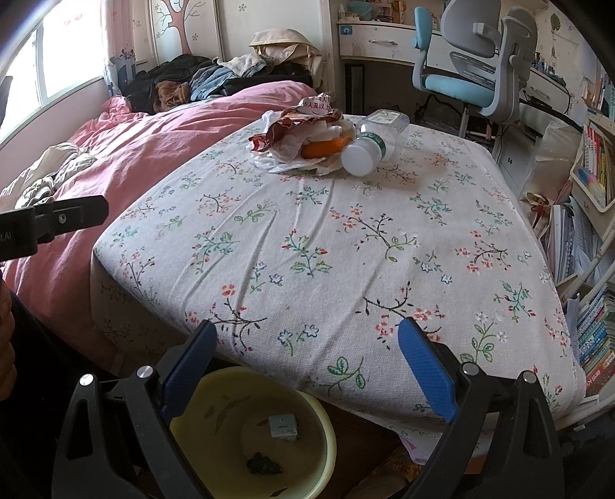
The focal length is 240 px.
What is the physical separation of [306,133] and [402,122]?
5.54 inches

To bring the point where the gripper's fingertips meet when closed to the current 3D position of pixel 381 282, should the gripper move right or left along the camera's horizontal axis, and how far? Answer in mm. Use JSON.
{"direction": "right", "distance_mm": 50}

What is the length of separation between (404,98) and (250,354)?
171.9 cm

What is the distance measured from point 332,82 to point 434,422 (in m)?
1.216

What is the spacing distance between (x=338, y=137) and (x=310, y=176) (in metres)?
0.061

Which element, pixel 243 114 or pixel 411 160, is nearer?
pixel 411 160

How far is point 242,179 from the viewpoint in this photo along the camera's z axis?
274 millimetres

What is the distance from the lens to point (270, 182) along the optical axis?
10.33 inches

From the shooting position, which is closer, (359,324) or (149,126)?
(359,324)

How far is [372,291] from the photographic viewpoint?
0.152 meters

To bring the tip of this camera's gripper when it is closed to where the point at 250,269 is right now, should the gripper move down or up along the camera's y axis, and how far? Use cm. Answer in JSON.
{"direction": "up", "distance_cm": 2.8}

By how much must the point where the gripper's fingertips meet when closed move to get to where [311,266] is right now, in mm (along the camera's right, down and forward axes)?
(2, -30, 42)

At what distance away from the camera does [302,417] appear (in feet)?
1.161

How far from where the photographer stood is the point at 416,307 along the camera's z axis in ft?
0.457

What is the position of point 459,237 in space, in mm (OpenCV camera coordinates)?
(138, -19, 182)

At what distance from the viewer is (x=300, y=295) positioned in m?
0.153

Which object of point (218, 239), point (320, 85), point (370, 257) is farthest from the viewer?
point (320, 85)

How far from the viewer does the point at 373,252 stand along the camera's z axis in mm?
178

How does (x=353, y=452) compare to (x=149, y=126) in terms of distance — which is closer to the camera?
(x=353, y=452)

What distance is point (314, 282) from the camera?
0.160 meters

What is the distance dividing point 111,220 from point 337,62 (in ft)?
3.784

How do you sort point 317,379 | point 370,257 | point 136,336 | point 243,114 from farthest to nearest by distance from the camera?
point 243,114 > point 136,336 > point 370,257 > point 317,379

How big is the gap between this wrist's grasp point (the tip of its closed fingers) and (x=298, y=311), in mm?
17

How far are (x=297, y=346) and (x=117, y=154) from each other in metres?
0.479

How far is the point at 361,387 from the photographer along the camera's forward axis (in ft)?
0.367

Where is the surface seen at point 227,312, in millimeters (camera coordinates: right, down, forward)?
(-52, 35, 146)

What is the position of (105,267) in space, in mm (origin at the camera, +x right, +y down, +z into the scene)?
(-231, 11, 198)
